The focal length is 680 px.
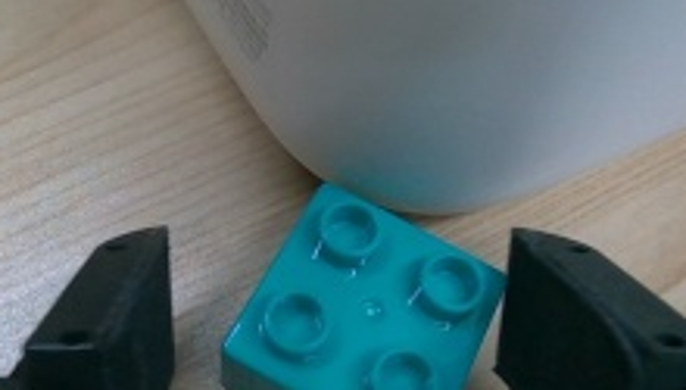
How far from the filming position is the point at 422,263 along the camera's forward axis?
0.320ft

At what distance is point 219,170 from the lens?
0.125 meters

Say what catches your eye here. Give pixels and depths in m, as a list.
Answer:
- teal four-stud brick [366, 344]: 0.093 m
- white bin [547, 10]: 0.071 m

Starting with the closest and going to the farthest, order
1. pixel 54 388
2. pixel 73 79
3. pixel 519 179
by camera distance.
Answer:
pixel 54 388 → pixel 519 179 → pixel 73 79

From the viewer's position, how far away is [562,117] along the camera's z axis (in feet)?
0.307

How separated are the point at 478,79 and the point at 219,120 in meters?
0.063

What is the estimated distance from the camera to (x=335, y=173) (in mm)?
106

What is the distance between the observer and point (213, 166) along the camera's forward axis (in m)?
0.125

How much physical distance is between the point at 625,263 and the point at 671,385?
0.212 ft

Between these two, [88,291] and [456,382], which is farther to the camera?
[456,382]

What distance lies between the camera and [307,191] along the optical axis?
0.126 meters

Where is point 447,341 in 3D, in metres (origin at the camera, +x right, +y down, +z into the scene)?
(0.014, 0.021, 0.095)

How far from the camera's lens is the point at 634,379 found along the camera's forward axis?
6.8 cm

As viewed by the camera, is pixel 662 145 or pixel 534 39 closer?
pixel 534 39

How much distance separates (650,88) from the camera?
100 millimetres

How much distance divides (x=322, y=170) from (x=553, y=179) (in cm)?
3.9

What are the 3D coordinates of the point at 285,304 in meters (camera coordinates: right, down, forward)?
(-0.008, 0.015, 0.092)

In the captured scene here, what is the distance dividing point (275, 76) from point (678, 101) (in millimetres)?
64
